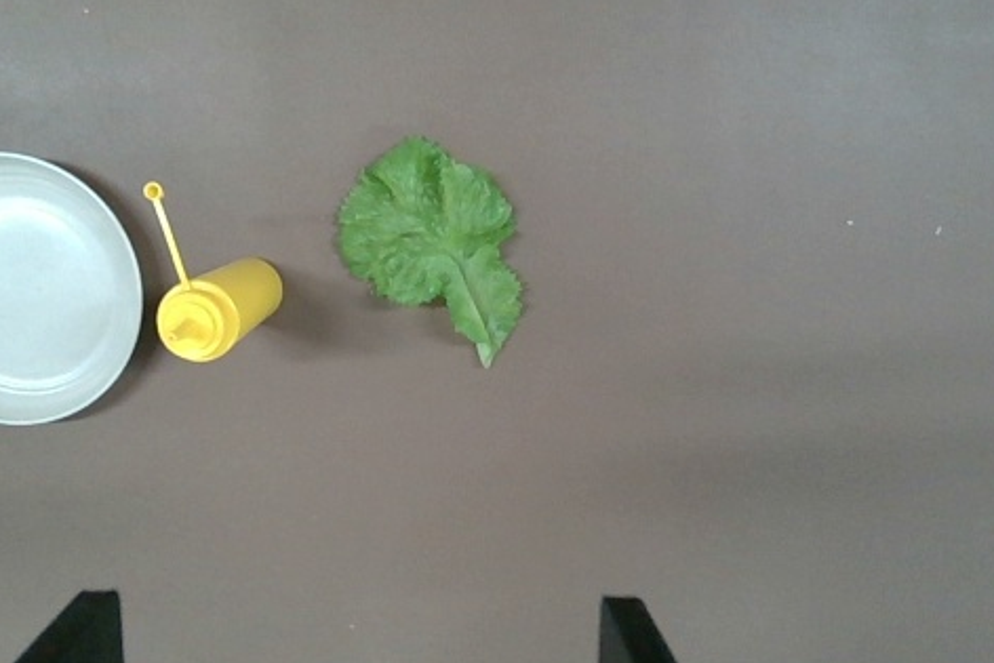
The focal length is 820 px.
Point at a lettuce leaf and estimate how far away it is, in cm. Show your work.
Pixel: (424, 219)
Edges: (357, 183), (522, 293)
Span in pixels = √((522 − 357)² + (293 − 183)²) = 198 px
Actual span ≈ 14.1 cm
Distance = focal length × actual span ÷ span in pixels = 820 × 14.1 ÷ 198 = 58.4 cm
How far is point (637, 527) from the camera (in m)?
0.63
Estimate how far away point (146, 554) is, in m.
0.64
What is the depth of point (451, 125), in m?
0.58
